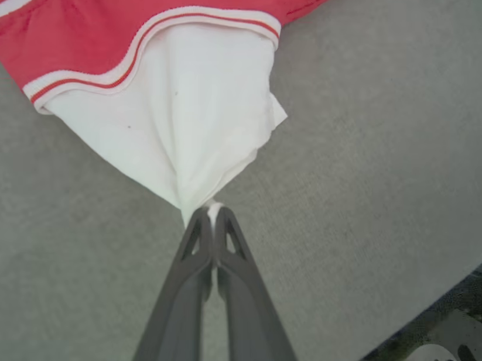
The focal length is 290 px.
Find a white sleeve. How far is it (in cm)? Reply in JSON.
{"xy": [184, 118], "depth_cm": 16.2}
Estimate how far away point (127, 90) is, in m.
0.178
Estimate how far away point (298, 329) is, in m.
0.197
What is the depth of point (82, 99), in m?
0.175
